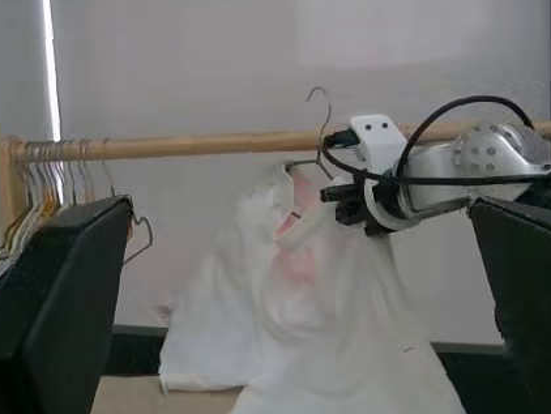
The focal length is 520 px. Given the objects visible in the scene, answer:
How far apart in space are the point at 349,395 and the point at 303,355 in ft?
0.259

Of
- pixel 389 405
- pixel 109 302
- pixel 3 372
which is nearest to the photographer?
pixel 3 372

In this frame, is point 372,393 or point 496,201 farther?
point 372,393

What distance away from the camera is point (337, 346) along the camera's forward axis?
2.163ft

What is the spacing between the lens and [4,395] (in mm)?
61

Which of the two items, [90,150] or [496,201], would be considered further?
[90,150]

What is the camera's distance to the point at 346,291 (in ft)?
2.144

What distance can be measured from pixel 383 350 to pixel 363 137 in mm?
278

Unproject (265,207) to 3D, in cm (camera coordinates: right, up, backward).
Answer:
(-1.4, 0.1, -73.8)

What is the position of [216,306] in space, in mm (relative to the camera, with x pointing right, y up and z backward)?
(-86, -142, -744)

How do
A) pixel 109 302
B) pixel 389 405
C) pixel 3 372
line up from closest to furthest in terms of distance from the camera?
pixel 3 372, pixel 109 302, pixel 389 405

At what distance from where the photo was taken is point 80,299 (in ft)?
0.242

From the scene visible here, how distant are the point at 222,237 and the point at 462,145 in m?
0.423

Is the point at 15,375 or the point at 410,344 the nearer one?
the point at 15,375

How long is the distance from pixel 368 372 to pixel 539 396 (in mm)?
574

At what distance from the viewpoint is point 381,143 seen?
1.592ft

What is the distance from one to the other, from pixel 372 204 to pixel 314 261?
217mm

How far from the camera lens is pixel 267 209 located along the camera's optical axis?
0.735 m

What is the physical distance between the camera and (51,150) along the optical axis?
2.318ft

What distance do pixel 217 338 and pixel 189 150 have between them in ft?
0.883

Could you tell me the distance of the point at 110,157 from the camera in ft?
2.337

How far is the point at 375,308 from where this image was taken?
24.93 inches

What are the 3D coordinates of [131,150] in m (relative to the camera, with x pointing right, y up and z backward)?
(-0.203, 0.080, -0.712)
